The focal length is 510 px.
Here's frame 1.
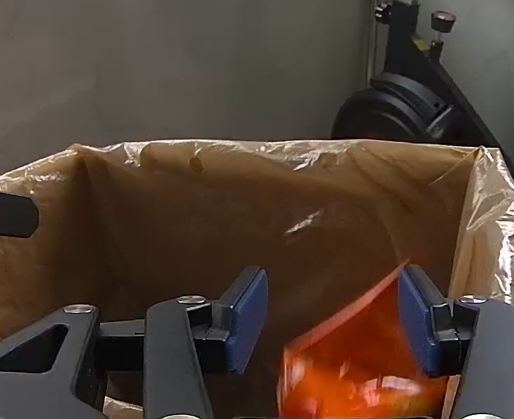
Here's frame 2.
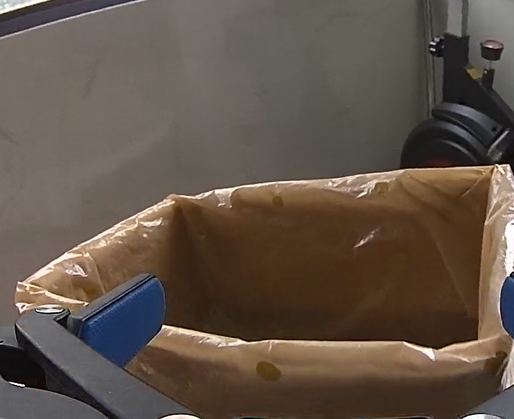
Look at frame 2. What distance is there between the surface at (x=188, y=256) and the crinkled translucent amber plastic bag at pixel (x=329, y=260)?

Best guess: 129 millimetres.

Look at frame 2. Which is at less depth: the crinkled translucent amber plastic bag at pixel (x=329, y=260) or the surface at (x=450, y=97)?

The crinkled translucent amber plastic bag at pixel (x=329, y=260) is closer.

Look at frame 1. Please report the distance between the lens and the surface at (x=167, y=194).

It's roughly 339 millimetres from the lens.

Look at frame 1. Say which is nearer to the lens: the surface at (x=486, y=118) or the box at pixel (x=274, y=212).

The box at pixel (x=274, y=212), it seems.

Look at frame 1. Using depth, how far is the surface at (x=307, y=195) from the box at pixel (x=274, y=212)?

The distance is about 24 millimetres.

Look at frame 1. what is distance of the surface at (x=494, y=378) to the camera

67 millimetres.

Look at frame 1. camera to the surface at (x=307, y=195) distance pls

301 millimetres, roughly.

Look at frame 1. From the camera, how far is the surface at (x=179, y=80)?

Close to 1230 millimetres.

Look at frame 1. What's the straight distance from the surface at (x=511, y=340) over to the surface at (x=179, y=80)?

My estimate is 1223 millimetres.

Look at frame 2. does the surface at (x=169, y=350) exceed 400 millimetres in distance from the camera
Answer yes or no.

No

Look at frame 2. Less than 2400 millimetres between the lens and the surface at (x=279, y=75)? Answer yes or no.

Yes

